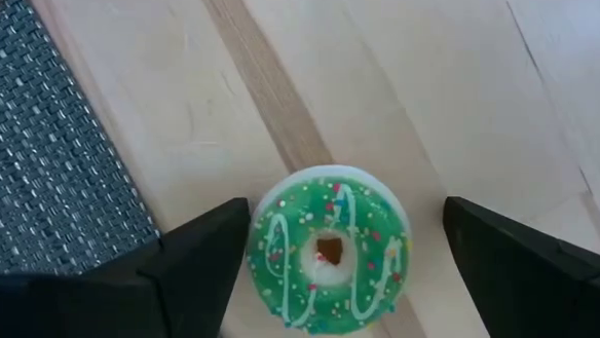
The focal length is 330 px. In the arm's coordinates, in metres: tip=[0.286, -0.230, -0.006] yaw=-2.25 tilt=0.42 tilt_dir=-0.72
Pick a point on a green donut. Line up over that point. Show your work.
Green donut: pixel (329, 248)
Going straight down, the gripper lands at: (348, 214)
Error right in the picture ≈ -0.007 m
Error up in the picture ≈ -0.008 m
Picture right, in the arm's axes = (cos(yaw), sin(yaw)) = (cos(-2.25), sin(-2.25)) = (-0.628, -0.778)
Picture up, in the arm's axes = (-sin(yaw), cos(yaw)) = (0.778, -0.628)
Move = error right × picture right + error up × picture up = -0.007 × (-0.628, -0.778) + (-0.008) × (0.778, -0.628) = (-0.002, 0.010) m
Target = tip + move = (0.286, -0.230) + (-0.002, 0.010) = (0.284, -0.220) m
Distance to move = √((-0.002)² + 0.010²) = 0.010 m
Already lined up (within 0.02 m)? 0.010 < 0.02, so yes
